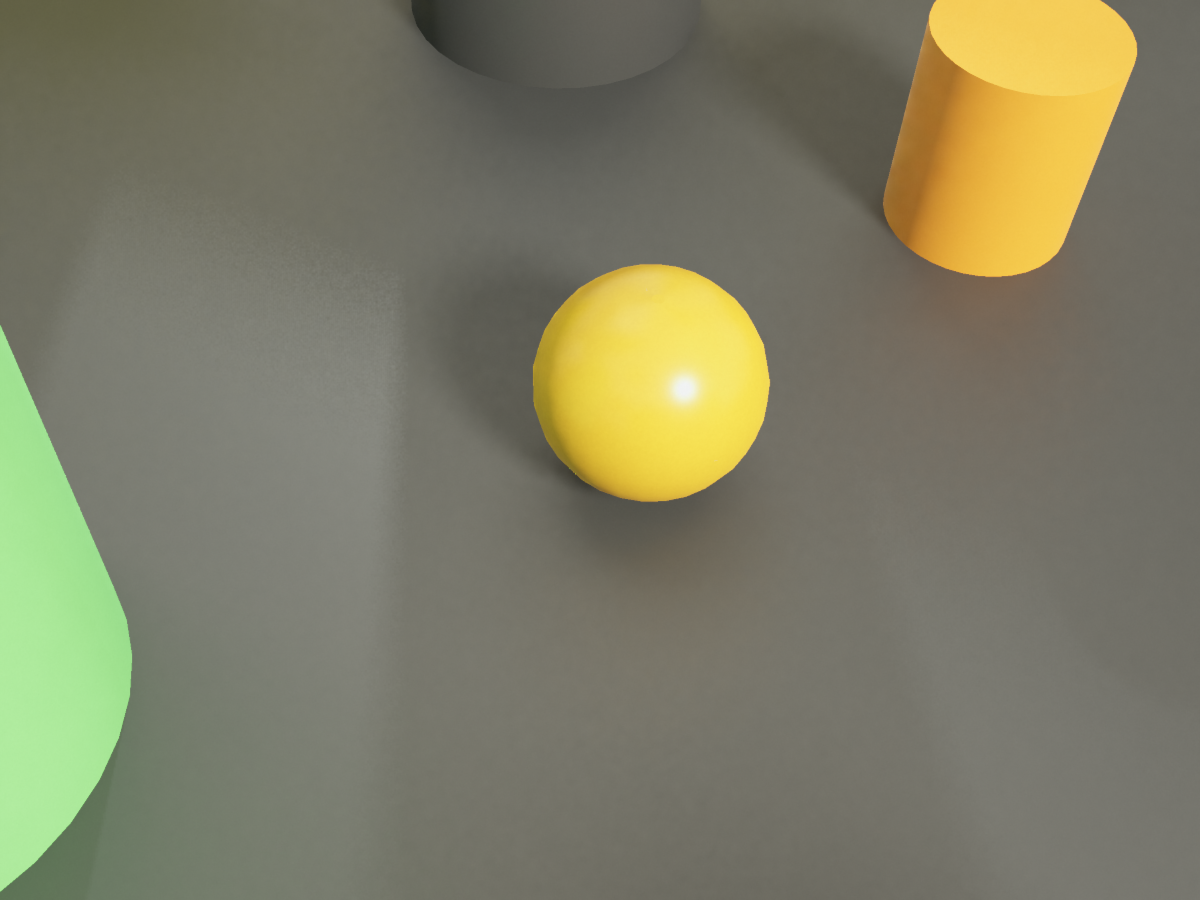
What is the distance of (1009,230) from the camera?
0.292 metres

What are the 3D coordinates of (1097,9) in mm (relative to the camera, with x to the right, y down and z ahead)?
(103, -91, 284)

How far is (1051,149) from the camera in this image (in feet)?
0.904

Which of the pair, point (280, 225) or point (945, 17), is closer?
point (945, 17)

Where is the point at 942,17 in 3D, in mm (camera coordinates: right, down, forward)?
(70, -88, 280)

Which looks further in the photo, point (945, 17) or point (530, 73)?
point (530, 73)

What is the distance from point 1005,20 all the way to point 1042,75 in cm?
1.9

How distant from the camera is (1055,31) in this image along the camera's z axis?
279mm

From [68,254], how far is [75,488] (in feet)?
0.214

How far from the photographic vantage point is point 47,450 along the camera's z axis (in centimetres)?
19.8

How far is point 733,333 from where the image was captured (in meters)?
0.235

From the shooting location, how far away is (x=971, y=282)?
0.987 ft

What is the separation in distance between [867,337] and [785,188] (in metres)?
0.049

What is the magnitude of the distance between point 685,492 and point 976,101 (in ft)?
0.329

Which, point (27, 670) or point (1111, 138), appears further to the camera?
point (1111, 138)

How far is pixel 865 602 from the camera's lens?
0.811 ft

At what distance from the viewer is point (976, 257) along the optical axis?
298 millimetres
